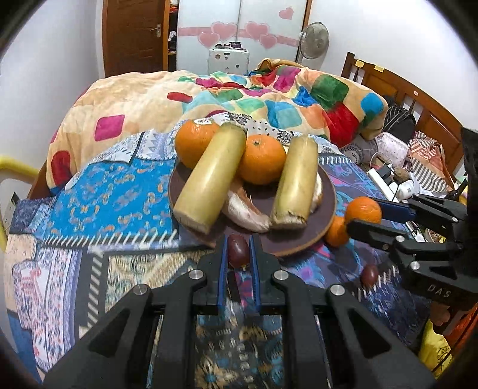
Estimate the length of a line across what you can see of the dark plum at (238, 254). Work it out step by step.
Actual span ≈ 2.4 cm
Opposite edges: (237, 234), (239, 268)
Apparent span = √((239 - 237)² + (268 - 234)²) = 34 px
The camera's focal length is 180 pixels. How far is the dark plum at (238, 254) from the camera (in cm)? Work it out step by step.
Distance = focal length × actual span / apparent span = 180 × 2.4 / 34 = 12.7 cm
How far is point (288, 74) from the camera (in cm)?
71.4
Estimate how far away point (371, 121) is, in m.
0.523
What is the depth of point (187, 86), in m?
0.597
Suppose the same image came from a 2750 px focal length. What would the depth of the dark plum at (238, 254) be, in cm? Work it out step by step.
Distance = focal length × actual span / apparent span = 2750 × 2.4 / 34 = 194.1 cm
